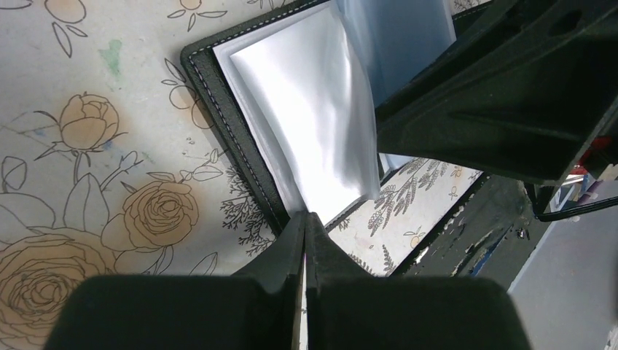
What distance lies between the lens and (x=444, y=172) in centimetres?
22.0

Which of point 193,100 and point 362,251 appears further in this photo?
point 362,251

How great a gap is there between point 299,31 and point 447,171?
0.14 metres

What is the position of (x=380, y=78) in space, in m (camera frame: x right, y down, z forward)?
(0.037, -0.053, 0.167)

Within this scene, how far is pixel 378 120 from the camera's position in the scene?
15.8 cm

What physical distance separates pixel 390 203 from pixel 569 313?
0.40 meters

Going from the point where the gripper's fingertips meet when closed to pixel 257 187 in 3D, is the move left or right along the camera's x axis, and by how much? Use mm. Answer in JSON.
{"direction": "left", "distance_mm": 21}

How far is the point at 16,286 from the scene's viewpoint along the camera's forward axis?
0.10 meters

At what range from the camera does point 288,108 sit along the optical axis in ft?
0.45

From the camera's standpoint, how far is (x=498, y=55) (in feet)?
0.38

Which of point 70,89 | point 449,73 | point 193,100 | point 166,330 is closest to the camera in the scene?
point 166,330

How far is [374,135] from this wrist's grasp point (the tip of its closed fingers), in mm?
55

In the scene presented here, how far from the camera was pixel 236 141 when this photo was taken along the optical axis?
128 millimetres

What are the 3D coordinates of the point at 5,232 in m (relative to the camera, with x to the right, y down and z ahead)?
(-0.093, 0.017, 0.095)

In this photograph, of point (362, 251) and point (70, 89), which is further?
point (362, 251)

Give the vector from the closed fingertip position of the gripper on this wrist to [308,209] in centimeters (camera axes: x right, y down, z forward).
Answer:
(0.1, -0.4, 0.1)

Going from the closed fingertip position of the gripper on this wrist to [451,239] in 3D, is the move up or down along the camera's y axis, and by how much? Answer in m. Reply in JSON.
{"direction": "down", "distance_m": 0.027}

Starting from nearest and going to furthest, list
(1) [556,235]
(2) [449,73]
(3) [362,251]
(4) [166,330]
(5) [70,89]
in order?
(4) [166,330] → (5) [70,89] → (2) [449,73] → (3) [362,251] → (1) [556,235]

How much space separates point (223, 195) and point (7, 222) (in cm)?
6.7

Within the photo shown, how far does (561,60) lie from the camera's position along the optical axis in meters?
0.11

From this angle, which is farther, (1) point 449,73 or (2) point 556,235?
(2) point 556,235

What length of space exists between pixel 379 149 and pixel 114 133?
0.357ft

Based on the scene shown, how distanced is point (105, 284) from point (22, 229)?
0.309ft

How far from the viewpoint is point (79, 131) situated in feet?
0.34

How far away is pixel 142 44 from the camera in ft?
0.36

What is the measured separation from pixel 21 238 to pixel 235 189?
0.232ft

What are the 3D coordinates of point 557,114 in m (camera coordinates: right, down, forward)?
(0.100, -0.026, 0.126)
